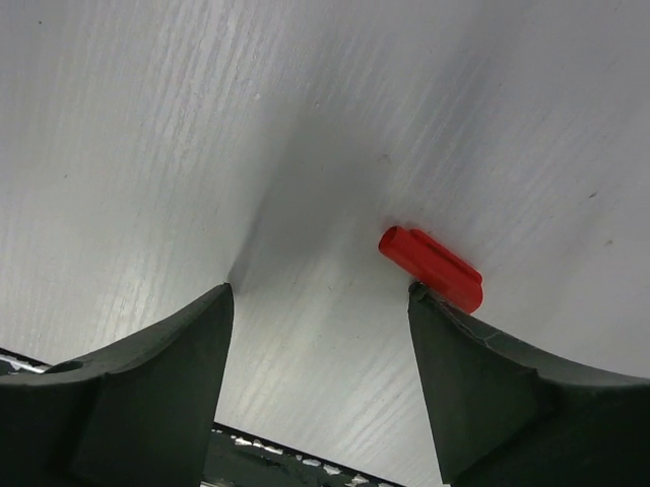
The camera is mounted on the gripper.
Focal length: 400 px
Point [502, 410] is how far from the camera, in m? 0.072
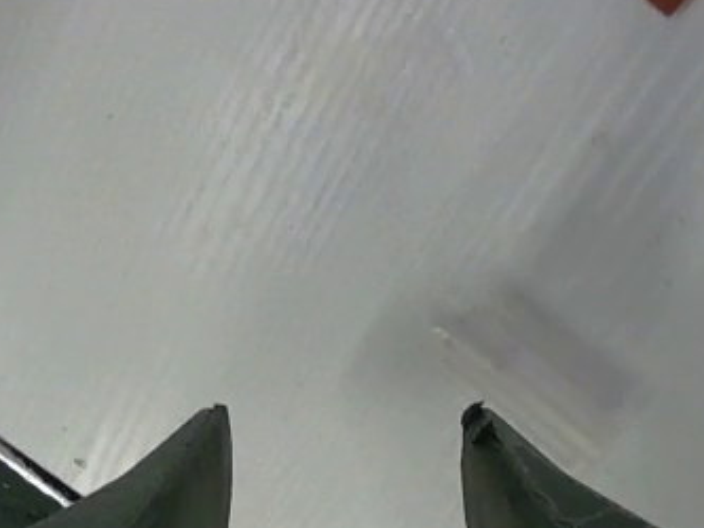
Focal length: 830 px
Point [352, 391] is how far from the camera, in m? 0.190
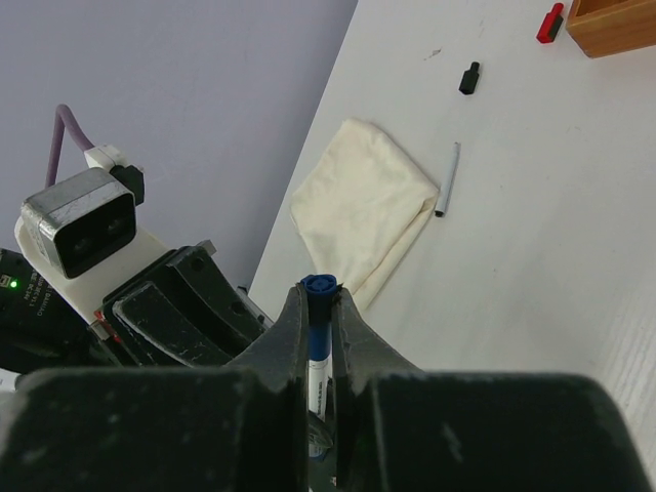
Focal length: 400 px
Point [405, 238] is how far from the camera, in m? 0.442
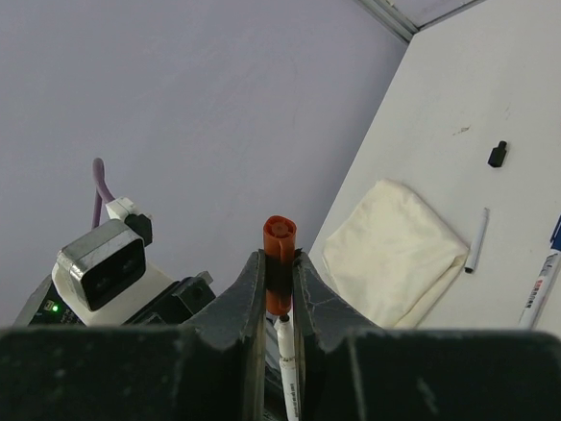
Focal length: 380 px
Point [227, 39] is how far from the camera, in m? 0.729
